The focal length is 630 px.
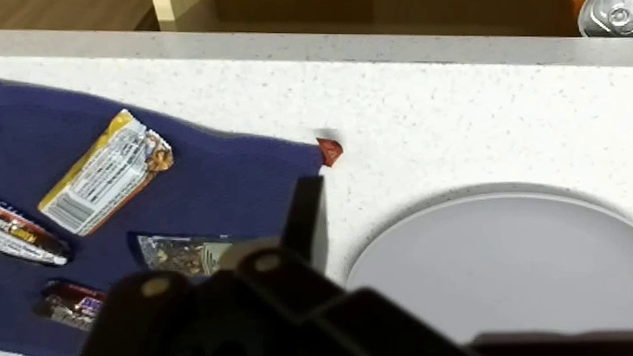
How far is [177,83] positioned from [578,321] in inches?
14.30

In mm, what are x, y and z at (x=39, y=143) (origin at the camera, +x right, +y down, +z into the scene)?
(-197, -26, 474)

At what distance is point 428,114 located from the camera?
41.1cm

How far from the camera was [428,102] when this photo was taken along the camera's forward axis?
1.327 feet

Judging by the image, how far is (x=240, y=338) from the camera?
11.2cm

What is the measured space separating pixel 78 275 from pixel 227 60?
27.3 cm

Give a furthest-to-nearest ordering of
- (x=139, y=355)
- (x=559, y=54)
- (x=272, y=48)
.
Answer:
1. (x=272, y=48)
2. (x=559, y=54)
3. (x=139, y=355)

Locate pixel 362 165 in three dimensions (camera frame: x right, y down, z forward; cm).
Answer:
(3.3, -0.9, 44.8)

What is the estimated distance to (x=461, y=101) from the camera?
1.313 feet

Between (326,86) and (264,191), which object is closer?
(326,86)

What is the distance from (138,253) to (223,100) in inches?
6.96

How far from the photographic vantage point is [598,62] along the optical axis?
37.3 centimetres

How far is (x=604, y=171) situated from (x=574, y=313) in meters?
0.141

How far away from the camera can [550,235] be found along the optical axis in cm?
45.5

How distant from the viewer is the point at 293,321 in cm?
9.9

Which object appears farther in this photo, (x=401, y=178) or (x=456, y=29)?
(x=456, y=29)

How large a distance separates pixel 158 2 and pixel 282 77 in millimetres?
122

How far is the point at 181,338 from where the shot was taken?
0.108m

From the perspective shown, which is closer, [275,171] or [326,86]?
[326,86]

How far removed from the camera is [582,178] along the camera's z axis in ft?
1.393

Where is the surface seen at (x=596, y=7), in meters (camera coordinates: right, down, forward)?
(0.185, -0.113, 0.396)

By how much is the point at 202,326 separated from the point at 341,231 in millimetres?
390

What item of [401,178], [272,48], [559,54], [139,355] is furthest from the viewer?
[401,178]
